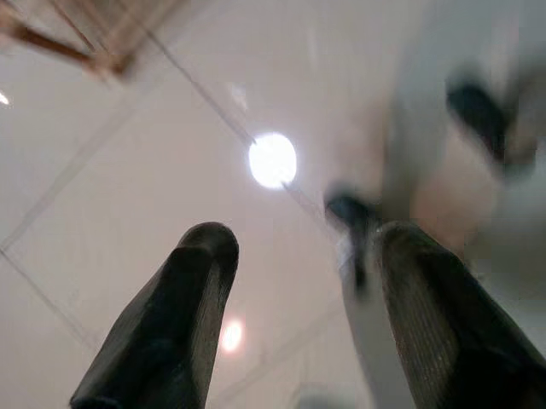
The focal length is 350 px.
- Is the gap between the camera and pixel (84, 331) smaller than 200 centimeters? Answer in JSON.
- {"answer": true}
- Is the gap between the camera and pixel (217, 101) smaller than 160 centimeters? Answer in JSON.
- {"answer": true}
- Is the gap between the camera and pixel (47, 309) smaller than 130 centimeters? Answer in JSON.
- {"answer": true}
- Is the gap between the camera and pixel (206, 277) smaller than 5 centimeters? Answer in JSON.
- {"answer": false}
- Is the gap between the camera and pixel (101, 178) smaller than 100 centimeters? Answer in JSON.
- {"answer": true}
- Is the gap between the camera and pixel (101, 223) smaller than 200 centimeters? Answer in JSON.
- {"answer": true}
